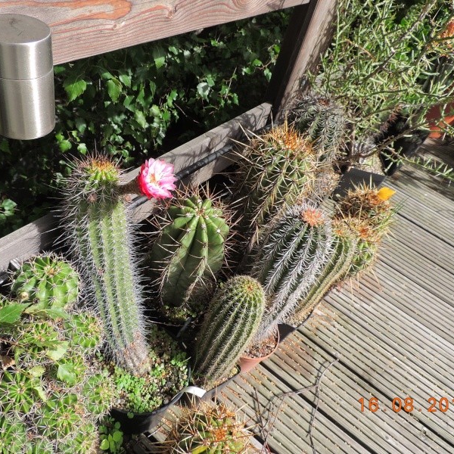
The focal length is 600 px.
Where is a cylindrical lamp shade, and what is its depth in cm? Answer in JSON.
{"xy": [17, 73], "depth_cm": 64.1}
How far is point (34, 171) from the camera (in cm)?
123.3
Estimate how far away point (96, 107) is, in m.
1.246
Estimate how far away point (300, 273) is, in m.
1.073
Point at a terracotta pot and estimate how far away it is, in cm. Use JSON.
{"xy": [449, 110], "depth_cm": 171.4}
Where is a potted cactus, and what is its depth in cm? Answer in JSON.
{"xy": [188, 254], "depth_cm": 106.2}
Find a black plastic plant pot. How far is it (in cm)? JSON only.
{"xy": [141, 418], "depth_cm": 101.4}
